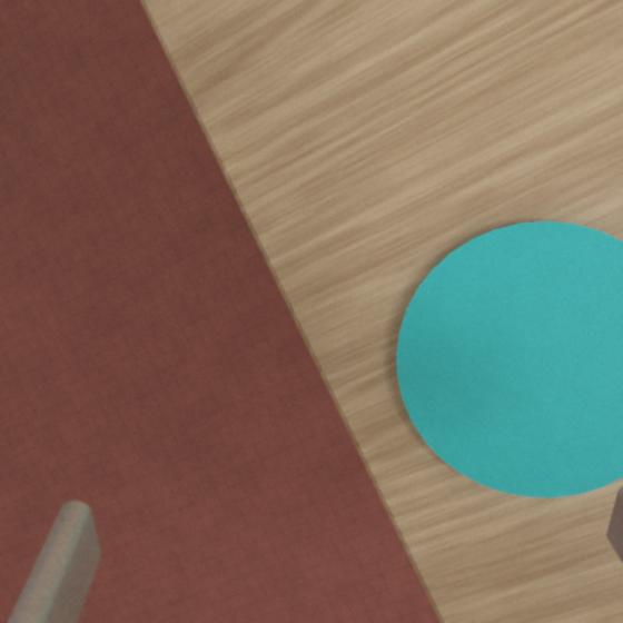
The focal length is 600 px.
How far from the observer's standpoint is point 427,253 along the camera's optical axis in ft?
0.671

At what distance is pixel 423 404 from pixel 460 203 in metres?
0.070

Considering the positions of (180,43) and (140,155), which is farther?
(140,155)

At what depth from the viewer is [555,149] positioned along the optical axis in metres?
0.192

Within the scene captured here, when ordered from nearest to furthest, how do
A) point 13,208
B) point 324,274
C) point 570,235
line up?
point 570,235
point 324,274
point 13,208

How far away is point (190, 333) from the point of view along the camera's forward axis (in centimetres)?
121.8

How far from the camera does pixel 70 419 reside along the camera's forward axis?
1.301 meters

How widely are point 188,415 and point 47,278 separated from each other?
42.0 cm

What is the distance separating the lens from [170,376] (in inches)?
48.78

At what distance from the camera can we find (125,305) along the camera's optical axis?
124.0 centimetres

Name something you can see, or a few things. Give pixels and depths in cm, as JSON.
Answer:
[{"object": "coaster", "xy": [521, 359], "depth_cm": 19.9}]

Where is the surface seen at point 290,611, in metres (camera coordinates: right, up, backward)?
(-0.043, -0.627, -1.248)

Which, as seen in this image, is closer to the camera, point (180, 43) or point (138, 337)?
point (180, 43)

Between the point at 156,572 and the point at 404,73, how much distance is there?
1333mm

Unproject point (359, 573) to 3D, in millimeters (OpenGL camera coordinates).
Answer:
(98, -529, -1206)

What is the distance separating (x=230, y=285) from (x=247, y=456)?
1.158 feet

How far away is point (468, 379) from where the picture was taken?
0.203 m

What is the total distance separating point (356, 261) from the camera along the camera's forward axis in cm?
21.0
